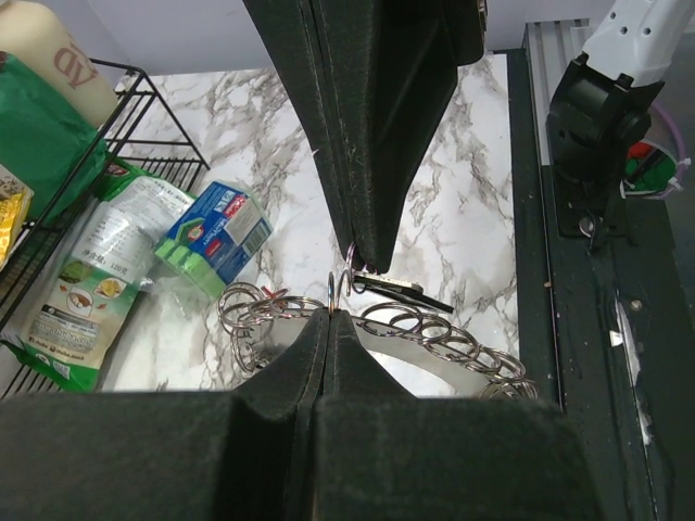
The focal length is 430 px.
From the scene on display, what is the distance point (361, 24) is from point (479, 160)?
0.494 m

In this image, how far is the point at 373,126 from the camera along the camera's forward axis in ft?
0.376

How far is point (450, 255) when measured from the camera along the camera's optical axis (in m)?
0.496

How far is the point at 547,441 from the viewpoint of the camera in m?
0.031

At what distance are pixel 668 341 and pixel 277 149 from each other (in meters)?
0.537

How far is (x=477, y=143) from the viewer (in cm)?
57.5

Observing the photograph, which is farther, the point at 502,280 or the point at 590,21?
the point at 590,21

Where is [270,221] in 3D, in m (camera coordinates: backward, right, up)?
(-0.567, -0.106, 0.058)

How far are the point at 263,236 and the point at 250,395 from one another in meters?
0.483

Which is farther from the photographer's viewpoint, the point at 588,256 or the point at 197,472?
the point at 588,256

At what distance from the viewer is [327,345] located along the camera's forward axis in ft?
0.352

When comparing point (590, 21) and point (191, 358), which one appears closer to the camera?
point (191, 358)

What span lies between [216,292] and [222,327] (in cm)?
4.6

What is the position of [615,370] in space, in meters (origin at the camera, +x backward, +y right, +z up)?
(-0.403, 0.254, -0.101)

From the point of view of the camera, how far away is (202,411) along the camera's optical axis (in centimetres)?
3.3

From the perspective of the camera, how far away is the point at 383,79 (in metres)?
0.121

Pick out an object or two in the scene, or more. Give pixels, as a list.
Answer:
- keyring [434,329]

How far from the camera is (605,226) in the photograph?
1.529 ft
